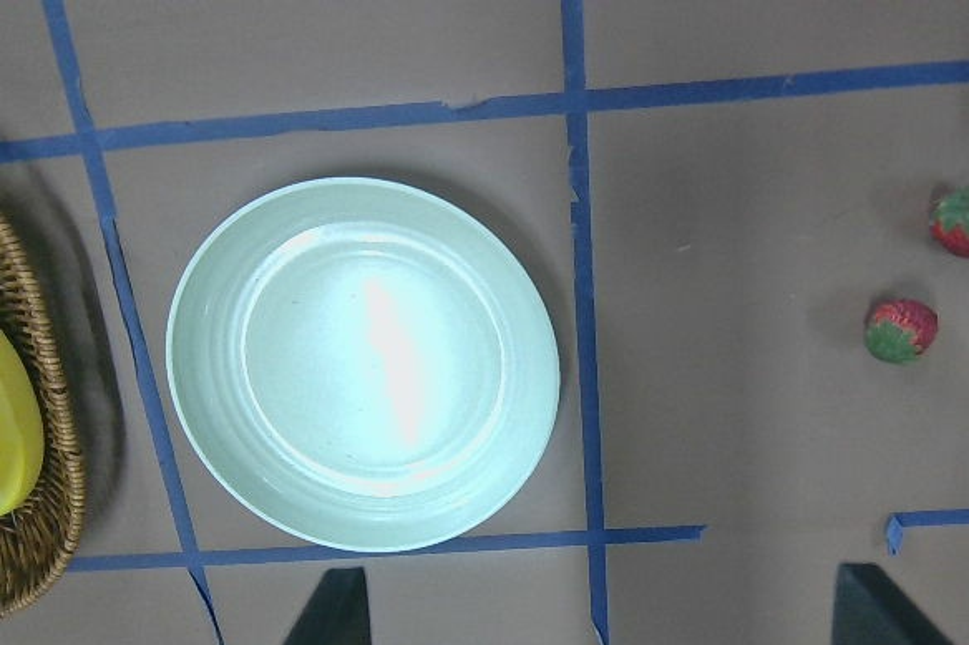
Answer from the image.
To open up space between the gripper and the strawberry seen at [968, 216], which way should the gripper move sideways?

left

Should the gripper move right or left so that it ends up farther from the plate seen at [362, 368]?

right

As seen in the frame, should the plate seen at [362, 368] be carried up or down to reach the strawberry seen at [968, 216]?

up

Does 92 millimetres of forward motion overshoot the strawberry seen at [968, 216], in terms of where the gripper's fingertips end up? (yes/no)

no

